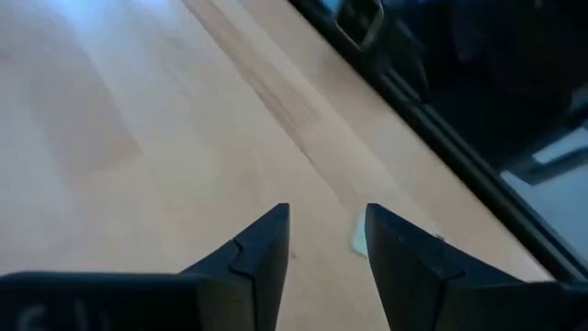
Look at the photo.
**Question:** What is the true 3D distance from pixel (163,153) to pixel (359,16)? Tell me briefly.
**Answer:** Roughly 0.197 metres in a straight line.

**Question:** Estimate the true distance between pixel (76,54) and pixel (331,270). Tell me briefly.
**Answer:** Roughly 0.264 metres.

**Question:** How far into the scene is pixel (359,16), counting from the camera? Tell me briefly.
**Answer:** 0.256 metres from the camera.

